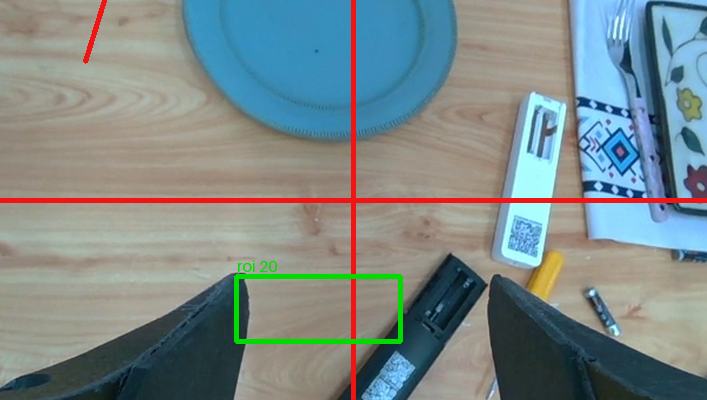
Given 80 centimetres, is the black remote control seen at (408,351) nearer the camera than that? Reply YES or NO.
YES
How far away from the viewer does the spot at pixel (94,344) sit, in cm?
34.1
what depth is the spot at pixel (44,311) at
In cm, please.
34.2
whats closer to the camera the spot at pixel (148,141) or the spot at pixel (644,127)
spot at pixel (148,141)
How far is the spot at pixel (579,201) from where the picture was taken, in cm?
43.5
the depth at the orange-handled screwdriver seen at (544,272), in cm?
39.9
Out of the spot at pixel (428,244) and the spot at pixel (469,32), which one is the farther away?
spot at pixel (469,32)
